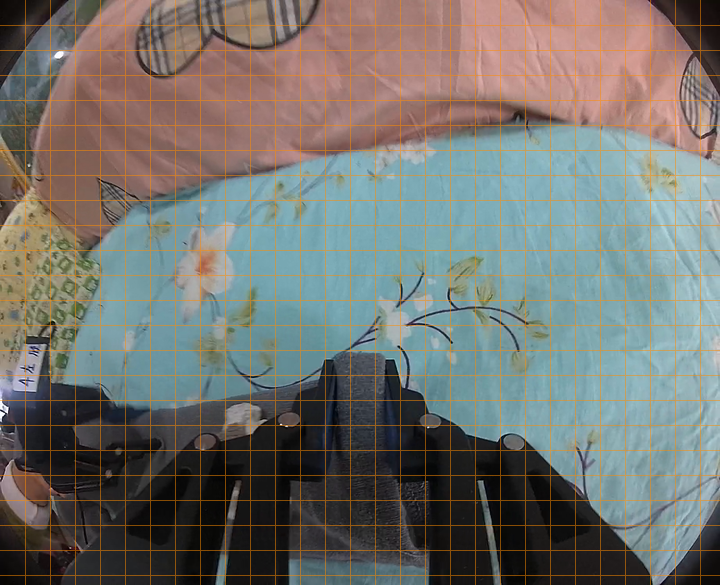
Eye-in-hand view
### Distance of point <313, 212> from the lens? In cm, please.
22.5 cm

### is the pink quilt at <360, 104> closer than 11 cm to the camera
Nope

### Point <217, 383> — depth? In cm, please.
18.8 cm

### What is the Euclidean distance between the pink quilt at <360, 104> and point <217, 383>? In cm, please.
26.9 cm

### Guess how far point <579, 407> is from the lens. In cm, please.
9.1 cm

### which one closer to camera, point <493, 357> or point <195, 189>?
Point <493, 357>

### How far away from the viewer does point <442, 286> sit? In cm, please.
15.2 cm

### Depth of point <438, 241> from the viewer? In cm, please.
16.7 cm

